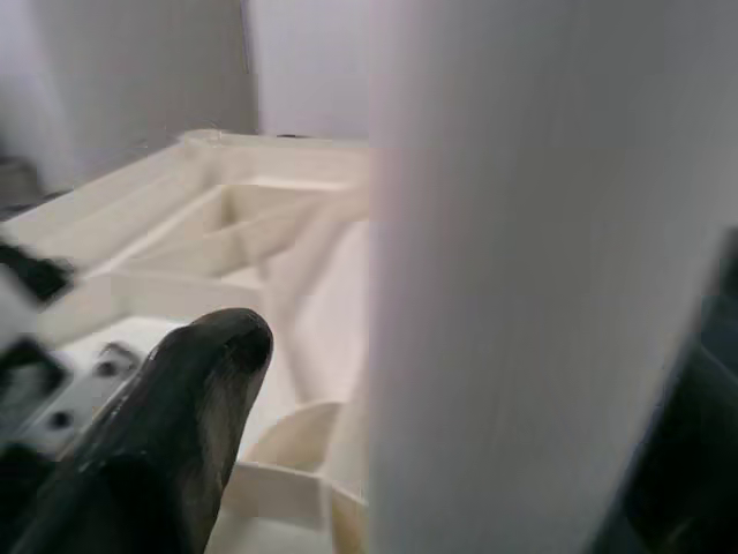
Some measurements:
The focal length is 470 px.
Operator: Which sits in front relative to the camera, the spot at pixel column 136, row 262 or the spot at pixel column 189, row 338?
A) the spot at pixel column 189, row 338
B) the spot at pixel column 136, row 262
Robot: A)
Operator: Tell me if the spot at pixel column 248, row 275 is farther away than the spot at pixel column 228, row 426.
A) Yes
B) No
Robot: A)
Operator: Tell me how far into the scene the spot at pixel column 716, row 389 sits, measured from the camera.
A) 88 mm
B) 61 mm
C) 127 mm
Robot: B)
